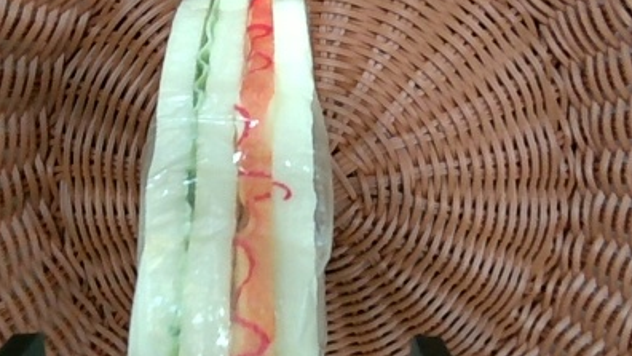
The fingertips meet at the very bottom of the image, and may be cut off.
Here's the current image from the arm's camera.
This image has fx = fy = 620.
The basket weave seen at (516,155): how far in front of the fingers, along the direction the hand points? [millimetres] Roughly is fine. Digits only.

93

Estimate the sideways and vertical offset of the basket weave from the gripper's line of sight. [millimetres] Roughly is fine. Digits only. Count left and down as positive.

(-109, -34)

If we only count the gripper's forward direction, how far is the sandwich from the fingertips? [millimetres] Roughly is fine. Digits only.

10

